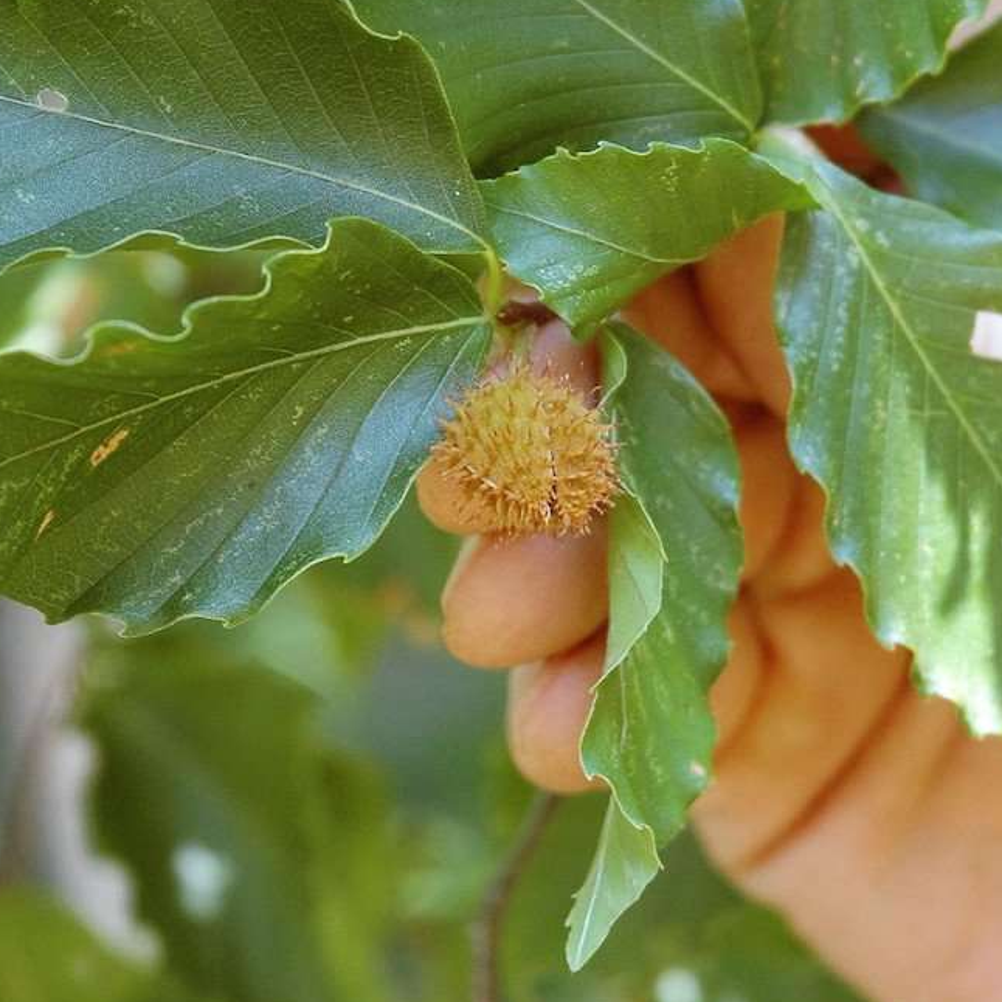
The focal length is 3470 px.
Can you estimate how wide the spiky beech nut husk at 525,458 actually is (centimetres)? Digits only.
2.0

